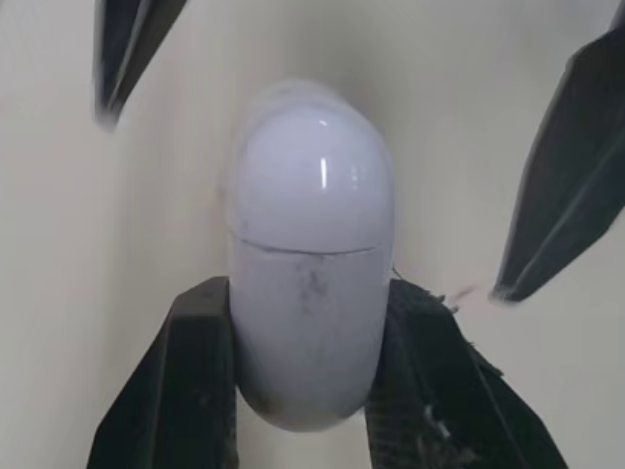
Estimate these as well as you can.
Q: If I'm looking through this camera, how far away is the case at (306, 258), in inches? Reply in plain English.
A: The depth of the case at (306, 258) is 2.7 in.
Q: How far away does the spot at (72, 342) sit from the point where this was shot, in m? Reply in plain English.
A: The depth of the spot at (72, 342) is 0.198 m.
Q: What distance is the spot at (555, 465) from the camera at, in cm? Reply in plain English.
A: From where the picture was taken, the spot at (555, 465) is about 6.4 cm away.
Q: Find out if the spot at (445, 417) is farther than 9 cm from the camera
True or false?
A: False.
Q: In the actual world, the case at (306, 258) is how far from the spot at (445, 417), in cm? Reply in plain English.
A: The distance separating the case at (306, 258) and the spot at (445, 417) is roughly 2.2 cm.
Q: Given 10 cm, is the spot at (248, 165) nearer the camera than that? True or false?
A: True.
